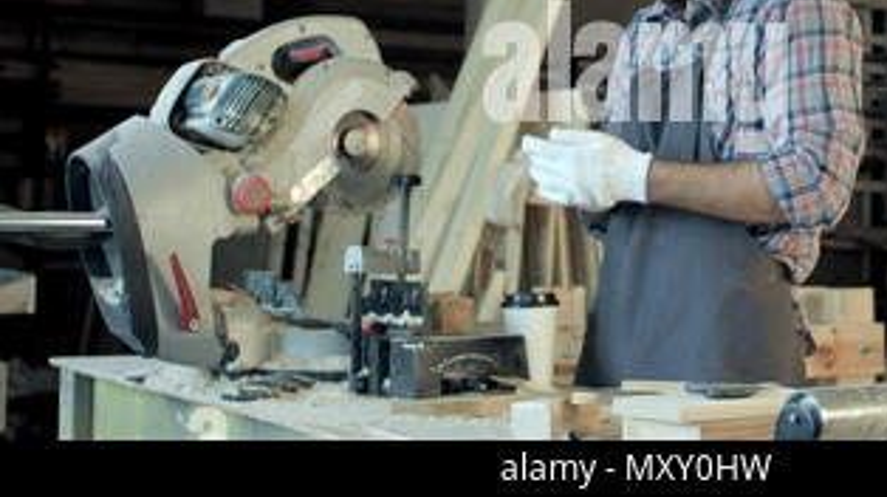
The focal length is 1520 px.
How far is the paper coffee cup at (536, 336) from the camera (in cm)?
235.7
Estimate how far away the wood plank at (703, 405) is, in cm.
167.7
